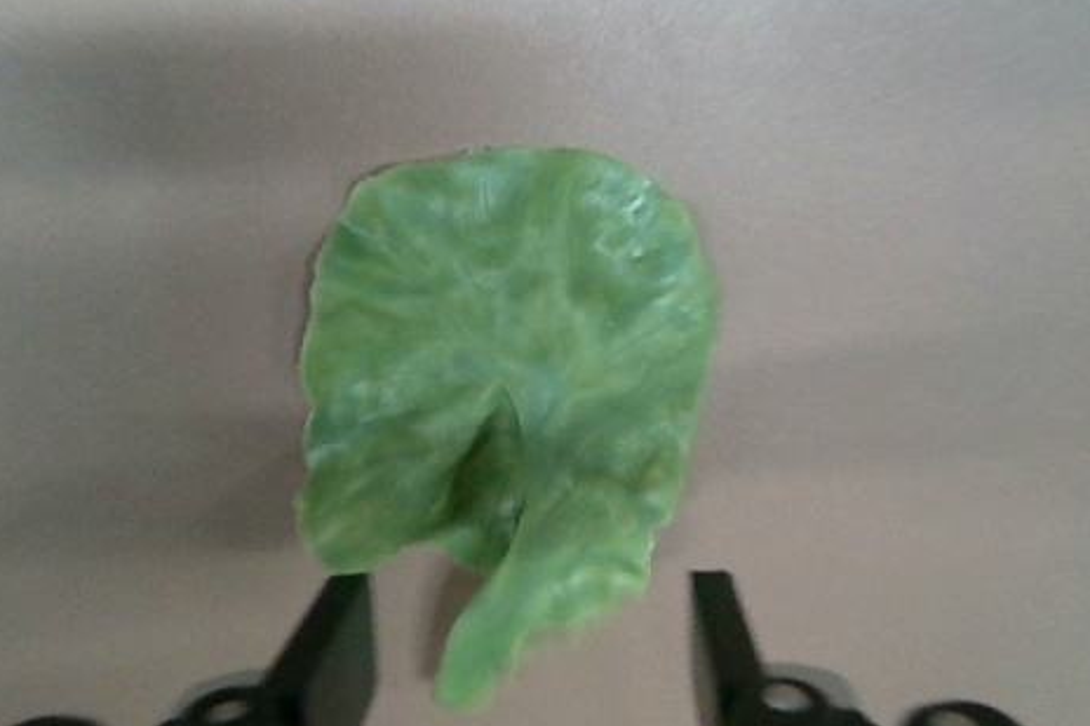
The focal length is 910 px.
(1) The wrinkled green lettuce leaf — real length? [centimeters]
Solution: approximately 12.9 cm
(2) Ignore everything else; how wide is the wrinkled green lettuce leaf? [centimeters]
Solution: approximately 8.5 cm
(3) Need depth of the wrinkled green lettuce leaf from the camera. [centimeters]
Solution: approximately 19.4 cm
